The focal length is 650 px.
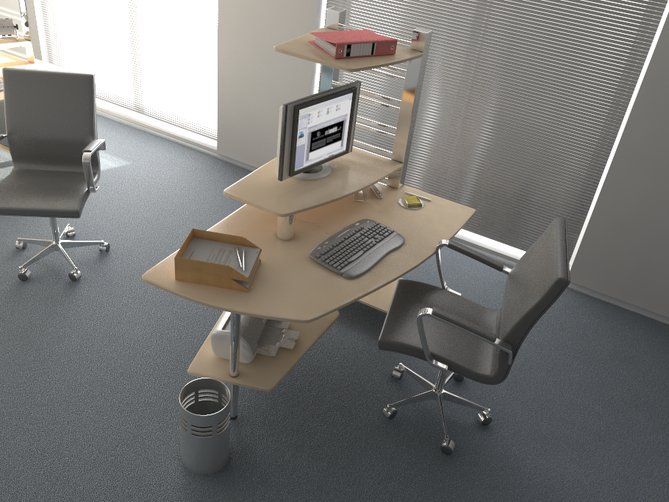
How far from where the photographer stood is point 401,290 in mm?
3093

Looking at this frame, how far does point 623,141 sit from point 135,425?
297 cm

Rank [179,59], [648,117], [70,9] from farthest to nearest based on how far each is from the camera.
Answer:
[70,9] > [179,59] > [648,117]

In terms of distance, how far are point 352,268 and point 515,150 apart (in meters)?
1.77

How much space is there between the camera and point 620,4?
3447mm

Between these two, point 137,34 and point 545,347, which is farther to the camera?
point 137,34

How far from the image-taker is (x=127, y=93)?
5512mm

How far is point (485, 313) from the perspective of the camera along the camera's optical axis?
3.09m

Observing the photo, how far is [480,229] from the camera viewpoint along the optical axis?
4.44 metres

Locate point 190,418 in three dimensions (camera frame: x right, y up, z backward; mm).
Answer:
(-575, -666, -2581)

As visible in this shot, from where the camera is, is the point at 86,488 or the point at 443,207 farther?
the point at 443,207

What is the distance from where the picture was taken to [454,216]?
3.34m

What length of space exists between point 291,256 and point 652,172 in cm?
217

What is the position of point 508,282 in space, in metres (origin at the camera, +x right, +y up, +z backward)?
(0.78, -0.14, -2.93)

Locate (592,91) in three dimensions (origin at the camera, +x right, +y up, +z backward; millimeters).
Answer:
(1454, 896, -3703)

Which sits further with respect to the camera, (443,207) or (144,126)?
(144,126)

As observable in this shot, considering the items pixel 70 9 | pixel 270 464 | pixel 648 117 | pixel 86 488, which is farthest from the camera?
pixel 70 9

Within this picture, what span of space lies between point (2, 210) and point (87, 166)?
0.48 meters

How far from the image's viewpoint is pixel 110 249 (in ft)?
13.2

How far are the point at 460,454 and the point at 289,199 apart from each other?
1.41 metres

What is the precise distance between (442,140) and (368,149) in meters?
0.55

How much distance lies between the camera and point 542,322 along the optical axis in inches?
153

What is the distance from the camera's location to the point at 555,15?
11.9 ft
